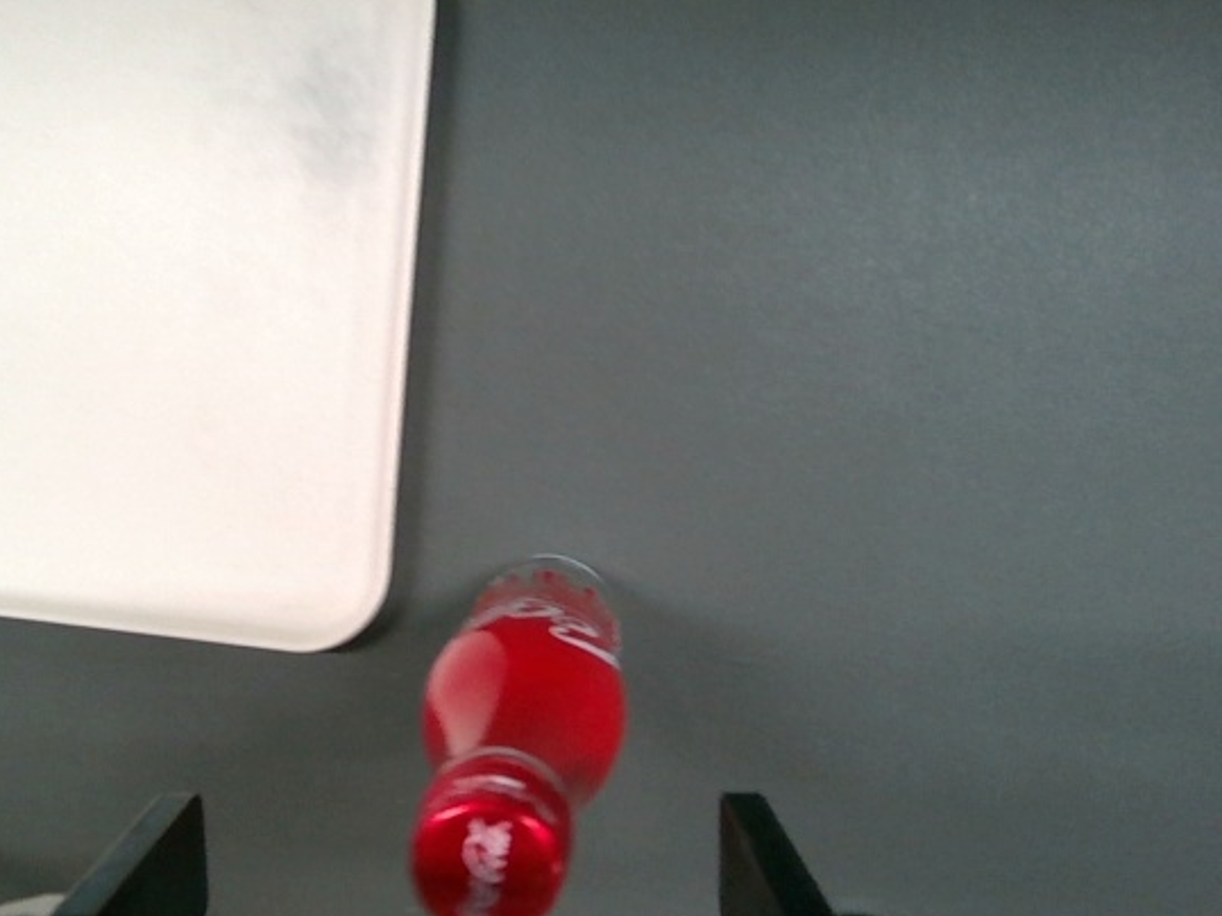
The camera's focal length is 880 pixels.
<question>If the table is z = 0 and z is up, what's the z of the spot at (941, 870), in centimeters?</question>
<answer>0.0 centimeters</answer>
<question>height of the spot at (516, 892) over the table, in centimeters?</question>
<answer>17.6 centimeters</answer>
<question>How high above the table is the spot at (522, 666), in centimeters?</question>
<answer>11.6 centimeters</answer>
